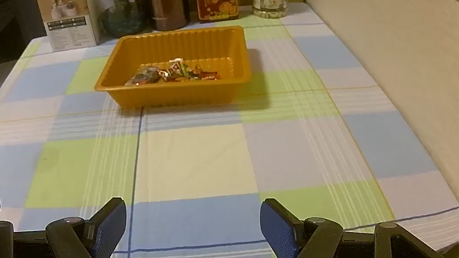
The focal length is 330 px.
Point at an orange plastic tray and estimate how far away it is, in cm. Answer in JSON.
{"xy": [219, 51], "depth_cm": 69.4}
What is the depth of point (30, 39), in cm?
101.5
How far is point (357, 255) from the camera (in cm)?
7.9
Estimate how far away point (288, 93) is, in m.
0.59
